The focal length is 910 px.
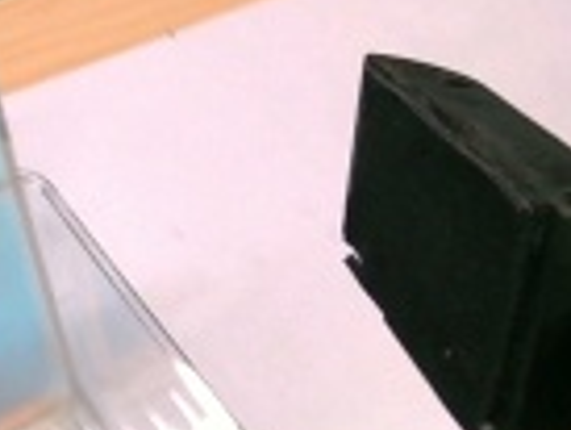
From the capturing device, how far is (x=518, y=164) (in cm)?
9.5

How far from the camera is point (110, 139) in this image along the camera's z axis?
1.319 feet

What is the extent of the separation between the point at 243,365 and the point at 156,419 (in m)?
0.04

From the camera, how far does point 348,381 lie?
1.124 ft

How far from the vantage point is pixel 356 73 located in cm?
46.9

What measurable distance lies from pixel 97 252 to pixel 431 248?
0.573ft

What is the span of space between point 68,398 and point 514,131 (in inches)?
9.44

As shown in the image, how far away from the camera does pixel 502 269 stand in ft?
0.30

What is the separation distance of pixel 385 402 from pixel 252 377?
0.05 metres

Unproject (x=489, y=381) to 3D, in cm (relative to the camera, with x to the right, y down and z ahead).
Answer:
(1.8, 1.6, 9.5)

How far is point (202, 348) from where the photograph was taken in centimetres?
33.8

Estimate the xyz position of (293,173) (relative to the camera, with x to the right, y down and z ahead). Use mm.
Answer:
(2, -19, 410)

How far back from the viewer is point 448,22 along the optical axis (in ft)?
1.69

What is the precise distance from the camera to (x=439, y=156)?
0.330 feet

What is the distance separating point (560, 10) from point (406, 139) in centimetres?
46.7

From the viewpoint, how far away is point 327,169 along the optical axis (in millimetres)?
418

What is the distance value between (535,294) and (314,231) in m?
0.30

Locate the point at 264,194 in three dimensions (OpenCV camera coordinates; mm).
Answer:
(-10, -9, 399)
